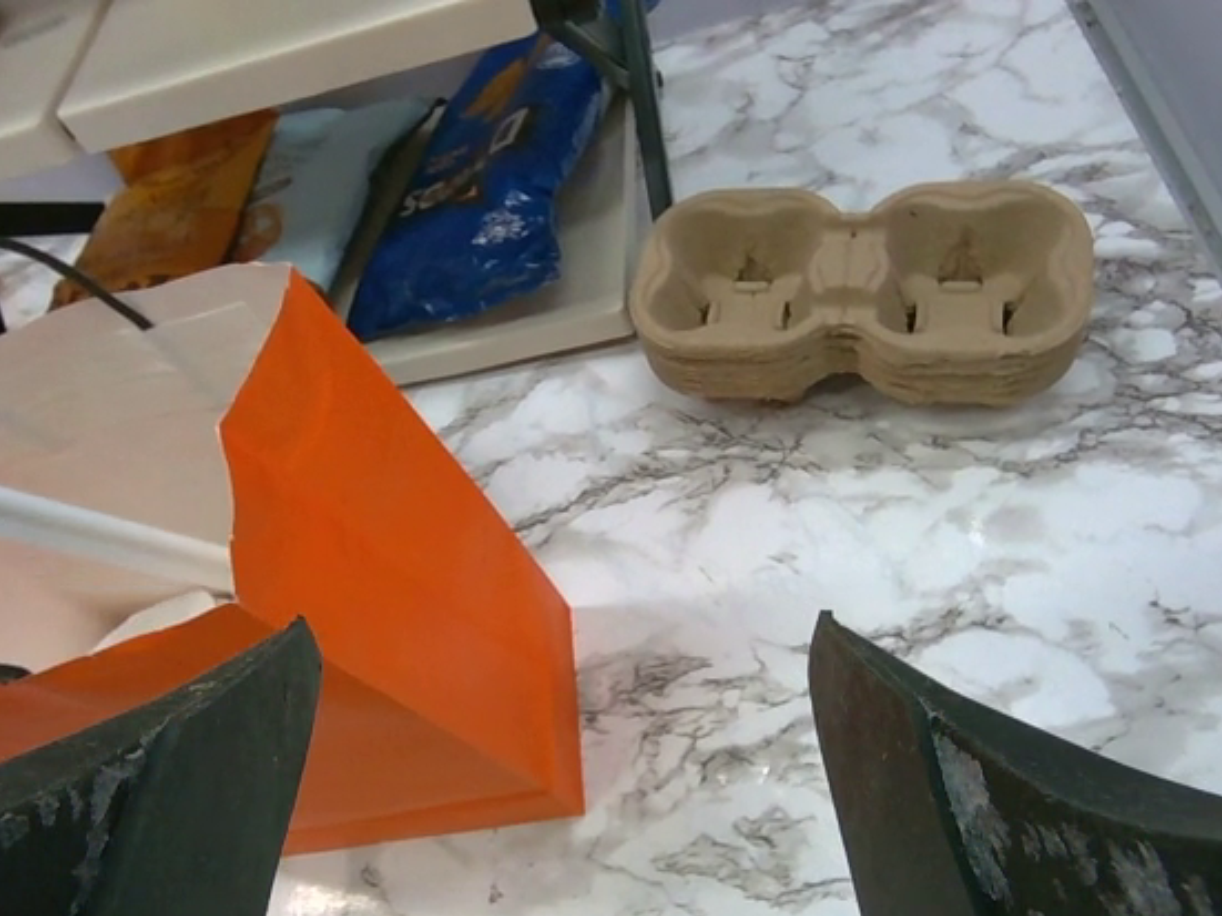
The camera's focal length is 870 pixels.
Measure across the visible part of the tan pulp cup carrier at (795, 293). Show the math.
Real size ≈ 21.4 cm
Edge pixels: (633, 293), (1092, 293)
Apparent size = 1092 - 633 = 459 px
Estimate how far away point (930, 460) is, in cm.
45.7
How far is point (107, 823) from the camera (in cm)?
8.7
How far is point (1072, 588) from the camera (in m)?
0.408
